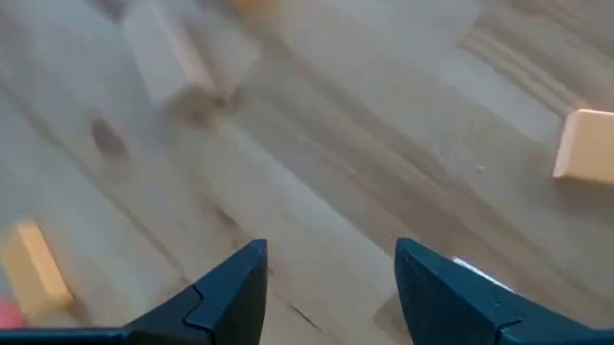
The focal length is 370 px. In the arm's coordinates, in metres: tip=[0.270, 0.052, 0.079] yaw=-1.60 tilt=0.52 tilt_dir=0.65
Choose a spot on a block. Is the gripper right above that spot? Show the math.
Block: pixel (606, 154)
Spot straight below the gripper: (378, 232)
Error right in the picture ≈ 0.097 m
Error up in the picture ≈ 0.036 m
Picture right, in the arm's axes = (cos(yaw), sin(yaw)) = (cos(-1.60), sin(-1.60)) = (-0.029, -1.000)
Picture up, in the arm's axes = (-sin(yaw), cos(yaw)) = (1.000, -0.029)
Move = error right × picture right + error up × picture up = 0.097 × (-0.029, -1.000) + 0.036 × (1.000, -0.029) = (0.033, -0.098) m
Target = tip + move = (0.270, 0.052) + (0.033, -0.098) = (0.303, -0.046) m
Length of the move = √(0.033² + (-0.098)²) = 0.103 m
Lined up (within 0.02 m)? 0.103 ≥ 0.02, so no
